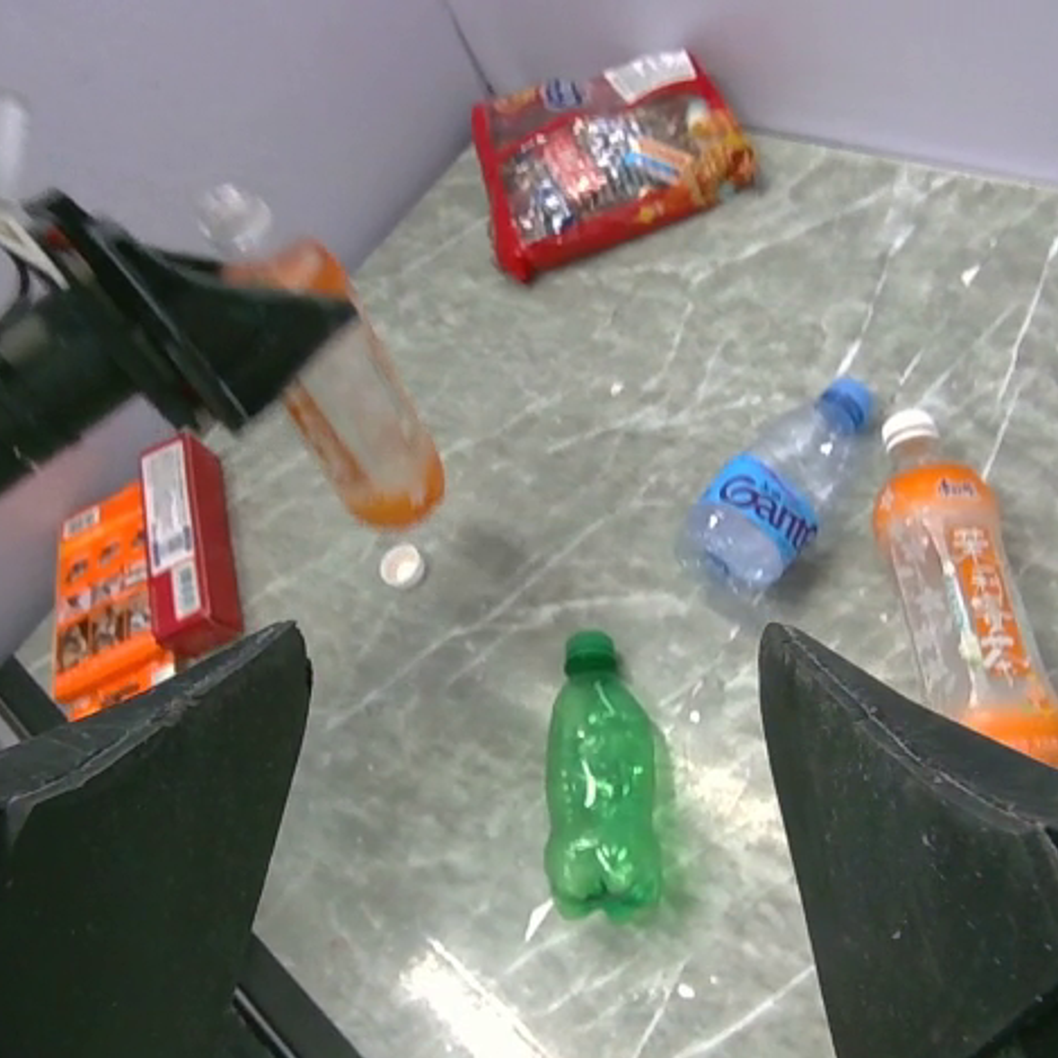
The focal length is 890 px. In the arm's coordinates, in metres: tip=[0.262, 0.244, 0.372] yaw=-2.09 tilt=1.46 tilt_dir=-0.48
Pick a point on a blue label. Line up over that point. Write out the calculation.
Blue label: at (747, 486)
Where the gripper would land: (801, 950)
Gap right in the picture ≈ 0.011 m (measured parallel to the ground, though from here the point appears left of the landing spot)
Gap up in the picture ≈ 0.226 m
Picture right, in the arm's axes = (cos(yaw), sin(yaw)) = (cos(-2.09), sin(-2.09)) = (-0.496, -0.868)
Picture up, in the arm's axes = (-sin(yaw), cos(yaw)) = (0.868, -0.496)
Move = gap right × picture right + gap up × picture up = 0.011 × (-0.496, -0.868) + 0.226 × (0.868, -0.496) = (0.191, -0.122) m
New position = tip + move = (0.262, 0.244) + (0.191, -0.122) = (0.453, 0.122) m
Distance to move = √(0.191² + (-0.122)²) = 0.227 m
Already lined up (within 0.02 m)? 0.227 ≥ 0.02, so no
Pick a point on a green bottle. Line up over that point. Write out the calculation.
Green bottle: at (601, 856)
Where the gripper would land: (801, 950)
Gap right in the picture ≈ -0.082 m
Gap up in the picture ≈ 0.037 m
Picture right, in the arm's axes = (cos(yaw), sin(yaw)) = (cos(-2.09), sin(-2.09)) = (-0.496, -0.868)
Picture up, in the arm's axes = (-sin(yaw), cos(yaw)) = (0.868, -0.496)
Move = gap right × picture right + gap up × picture up = -0.082 × (-0.496, -0.868) + 0.037 × (0.868, -0.496) = (0.073, 0.053) m
New position = tip + move = (0.262, 0.244) + (0.073, 0.053) = (0.335, 0.297) m
Distance to move = √(0.073² + 0.053²) = 0.090 m
Already lined up (within 0.02 m)? 0.090 ≥ 0.02, so no
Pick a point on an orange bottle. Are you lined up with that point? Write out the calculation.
Orange bottle: at (937, 513)
Where the gripper would land: (801, 950)
Gap right in the picture ≈ 0.104 m
Gap up in the picture ≈ 0.193 m
Picture right, in the arm's axes = (cos(yaw), sin(yaw)) = (cos(-2.09), sin(-2.09)) = (-0.496, -0.868)
Picture up, in the arm's axes = (-sin(yaw), cos(yaw)) = (0.868, -0.496)
Move = gap right × picture right + gap up × picture up = 0.104 × (-0.496, -0.868) + 0.193 × (0.868, -0.496) = (0.116, -0.186) m
New position = tip + move = (0.262, 0.244) + (0.116, -0.186) = (0.378, 0.058) m
Distance to move = √(0.116² + (-0.186)²) = 0.219 m
Lined up (within 0.02 m)? 0.219 ≥ 0.02, so no
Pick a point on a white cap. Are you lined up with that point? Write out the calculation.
White cap: at (901, 427)
Where the gripper would land: (801, 950)
Gap right in the picture ≈ 0.099 m
Gap up in the picture ≈ 0.264 m
Picture right, in the arm's axes = (cos(yaw), sin(yaw)) = (cos(-2.09), sin(-2.09)) = (-0.496, -0.868)
Picture up, in the arm's axes = (-sin(yaw), cos(yaw)) = (0.868, -0.496)
Move = gap right × picture right + gap up × picture up = 0.099 × (-0.496, -0.868) + 0.264 × (0.868, -0.496) = (0.180, -0.217) m
New position = tip + move = (0.262, 0.244) + (0.180, -0.217) = (0.442, 0.027) m
Distance to move = √(0.180² + (-0.217)²) = 0.282 m
Lined up (within 0.02 m)? 0.282 ≥ 0.02, so no
